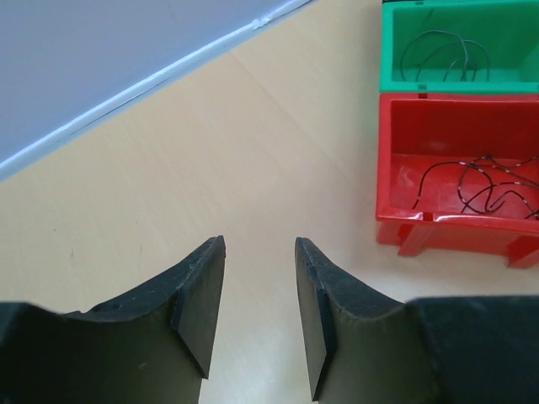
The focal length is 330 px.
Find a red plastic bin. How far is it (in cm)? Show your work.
Pixel: (427, 130)
Edge pixels: (457, 249), (459, 96)
Size in pixels = sqrt((459 - 457)^2 + (249 - 96)^2) = 153 px
Real size: about 12.6 cm
Distance from the camera = focal length * real size / size in pixels = 330 * 12.6 / 153 = 27.2 cm
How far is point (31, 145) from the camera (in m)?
0.439
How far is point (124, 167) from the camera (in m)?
0.389
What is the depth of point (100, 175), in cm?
38.9
